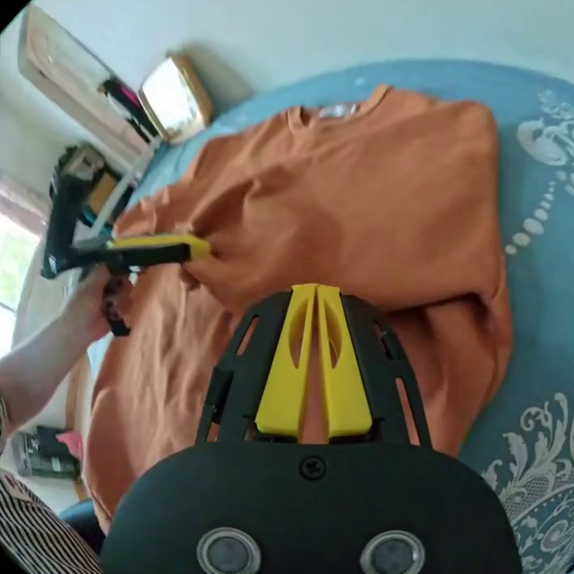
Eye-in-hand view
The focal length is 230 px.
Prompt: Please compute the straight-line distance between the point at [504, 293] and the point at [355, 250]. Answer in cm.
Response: around 11.1 centimetres

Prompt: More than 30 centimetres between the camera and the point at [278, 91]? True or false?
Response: true

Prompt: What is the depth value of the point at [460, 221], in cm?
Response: around 12.8 centimetres

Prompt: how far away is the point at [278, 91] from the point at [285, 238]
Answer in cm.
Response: around 54.2 centimetres

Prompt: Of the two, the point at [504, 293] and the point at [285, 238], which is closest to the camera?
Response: the point at [504, 293]

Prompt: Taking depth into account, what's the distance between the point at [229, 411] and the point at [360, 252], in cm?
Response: around 14.3 centimetres

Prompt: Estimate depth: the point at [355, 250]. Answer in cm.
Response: around 17.0 centimetres

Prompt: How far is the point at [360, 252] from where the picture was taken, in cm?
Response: around 16.6 centimetres

